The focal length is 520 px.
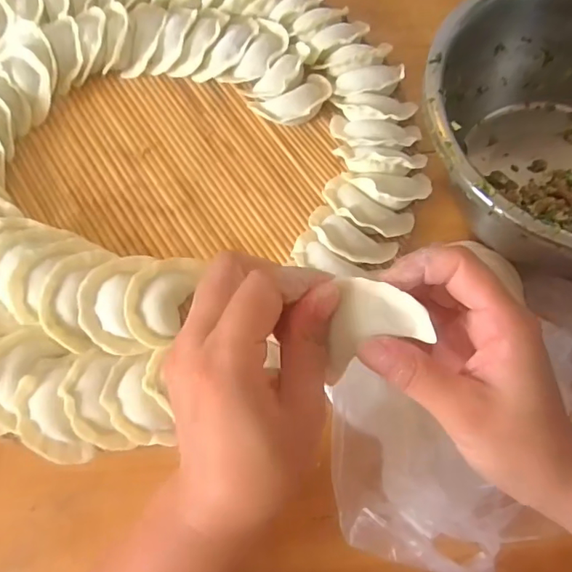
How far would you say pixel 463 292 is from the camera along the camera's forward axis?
0.216 m

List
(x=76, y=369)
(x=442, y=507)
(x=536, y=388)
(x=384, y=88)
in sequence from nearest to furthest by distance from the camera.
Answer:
(x=536, y=388) → (x=442, y=507) → (x=76, y=369) → (x=384, y=88)

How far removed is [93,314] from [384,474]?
0.201 meters

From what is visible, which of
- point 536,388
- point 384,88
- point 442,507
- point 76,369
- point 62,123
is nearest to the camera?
point 536,388

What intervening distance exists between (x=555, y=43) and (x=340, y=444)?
0.327m

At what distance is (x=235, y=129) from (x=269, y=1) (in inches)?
4.46

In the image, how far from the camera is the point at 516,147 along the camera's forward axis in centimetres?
38.6

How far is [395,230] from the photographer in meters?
0.345

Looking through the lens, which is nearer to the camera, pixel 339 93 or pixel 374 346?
pixel 374 346

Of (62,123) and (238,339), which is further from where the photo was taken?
(62,123)

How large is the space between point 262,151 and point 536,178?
0.208m

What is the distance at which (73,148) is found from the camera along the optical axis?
41.8 centimetres

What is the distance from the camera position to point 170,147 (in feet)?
1.346

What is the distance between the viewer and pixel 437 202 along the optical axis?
0.373m

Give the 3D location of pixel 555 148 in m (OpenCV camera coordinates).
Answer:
(0.214, -0.109, 0.383)

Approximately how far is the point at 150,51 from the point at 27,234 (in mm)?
175

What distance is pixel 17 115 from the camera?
1.386ft

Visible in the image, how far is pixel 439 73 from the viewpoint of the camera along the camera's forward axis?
0.996 feet

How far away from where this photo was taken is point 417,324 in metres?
0.214

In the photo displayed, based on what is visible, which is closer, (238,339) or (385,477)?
(238,339)

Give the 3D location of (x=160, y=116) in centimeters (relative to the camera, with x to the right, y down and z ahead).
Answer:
(-9.0, -12.7, 42.4)

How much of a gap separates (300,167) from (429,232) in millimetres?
107

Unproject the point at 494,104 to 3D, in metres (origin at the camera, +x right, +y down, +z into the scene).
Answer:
(0.167, -0.143, 0.395)
